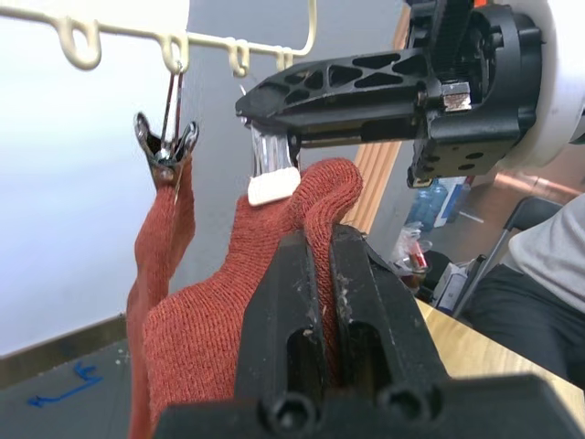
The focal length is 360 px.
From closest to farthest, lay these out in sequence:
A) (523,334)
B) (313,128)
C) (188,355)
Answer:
(188,355) < (313,128) < (523,334)

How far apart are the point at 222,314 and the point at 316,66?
9.0 centimetres

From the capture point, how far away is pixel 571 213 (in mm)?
866

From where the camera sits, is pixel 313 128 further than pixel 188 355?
Yes

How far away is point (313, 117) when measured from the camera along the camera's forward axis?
12.5 centimetres

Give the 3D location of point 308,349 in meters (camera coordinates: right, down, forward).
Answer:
(0.003, 0.023, 0.063)

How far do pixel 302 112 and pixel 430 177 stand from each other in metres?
0.057

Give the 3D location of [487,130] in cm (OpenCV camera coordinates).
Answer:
(6.1, -2.8, 11.4)

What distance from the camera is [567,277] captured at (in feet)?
2.769

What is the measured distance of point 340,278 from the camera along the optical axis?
0.075 m

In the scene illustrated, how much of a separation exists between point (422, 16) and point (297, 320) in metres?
0.109

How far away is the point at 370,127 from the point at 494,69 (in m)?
0.041

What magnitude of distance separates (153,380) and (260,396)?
0.155 feet

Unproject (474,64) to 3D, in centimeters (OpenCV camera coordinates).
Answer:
(5.8, -4.9, 11.4)

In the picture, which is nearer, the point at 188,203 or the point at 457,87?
the point at 457,87

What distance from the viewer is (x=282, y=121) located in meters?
0.125

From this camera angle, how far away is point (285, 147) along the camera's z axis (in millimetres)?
130

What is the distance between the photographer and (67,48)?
0.130 m

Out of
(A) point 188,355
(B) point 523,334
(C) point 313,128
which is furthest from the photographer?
(B) point 523,334

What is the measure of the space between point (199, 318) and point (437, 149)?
0.090 meters

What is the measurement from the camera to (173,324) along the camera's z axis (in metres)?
0.095

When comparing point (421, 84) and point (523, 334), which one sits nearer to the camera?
point (421, 84)

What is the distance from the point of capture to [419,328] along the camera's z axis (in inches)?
2.55
